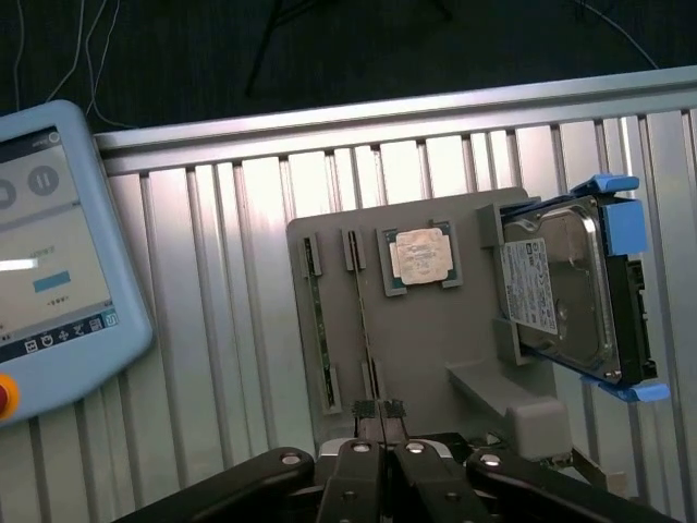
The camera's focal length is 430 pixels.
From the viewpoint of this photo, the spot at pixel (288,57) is 120.8 centimeters away.
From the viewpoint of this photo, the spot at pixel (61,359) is 32.5 centimeters away.
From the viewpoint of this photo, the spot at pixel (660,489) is 37.4 centimeters away.
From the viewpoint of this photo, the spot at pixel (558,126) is 37.8 centimeters away.
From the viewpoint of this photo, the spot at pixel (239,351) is 36.6 centimeters away.
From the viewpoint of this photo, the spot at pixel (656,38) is 126.0 centimeters away.
